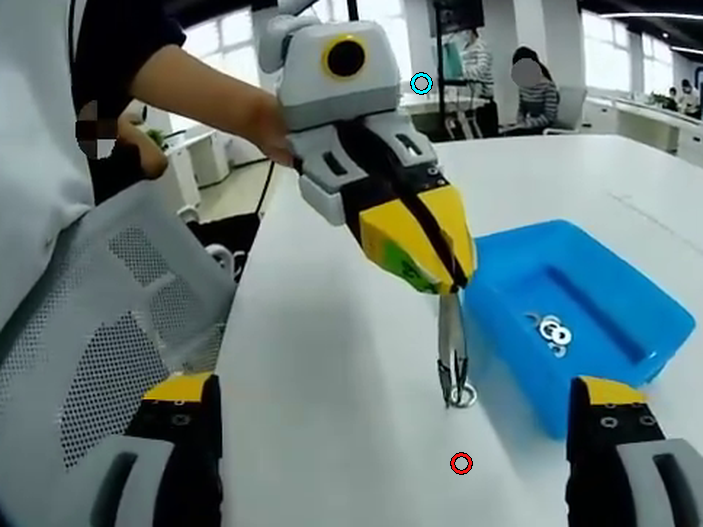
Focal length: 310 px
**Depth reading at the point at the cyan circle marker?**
approx. 3.77 metres

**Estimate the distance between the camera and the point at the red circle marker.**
approx. 0.14 metres

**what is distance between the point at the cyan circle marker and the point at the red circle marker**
approx. 4.61 metres

